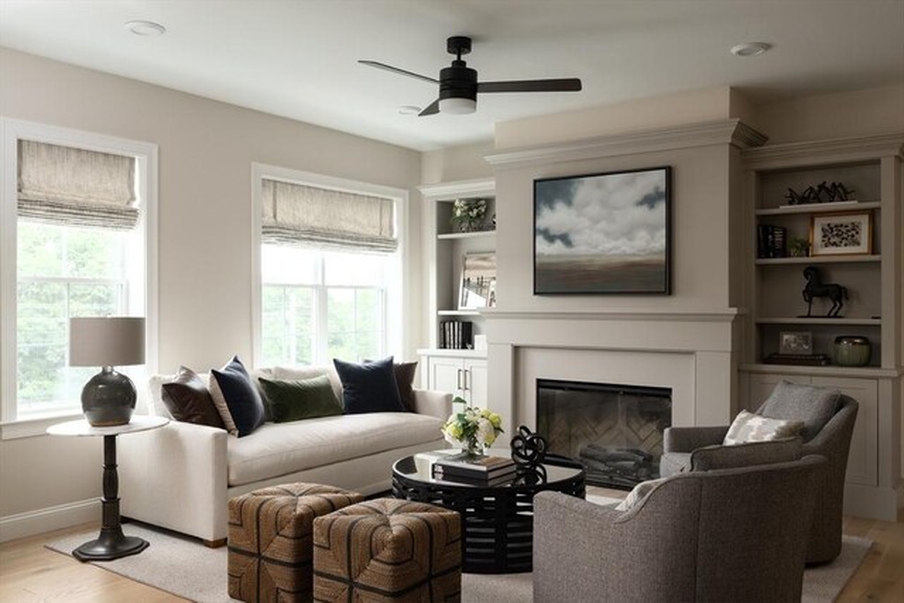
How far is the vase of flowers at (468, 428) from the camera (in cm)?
408.6
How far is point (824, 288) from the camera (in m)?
5.191
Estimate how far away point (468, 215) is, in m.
6.938
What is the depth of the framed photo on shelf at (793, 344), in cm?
530.9
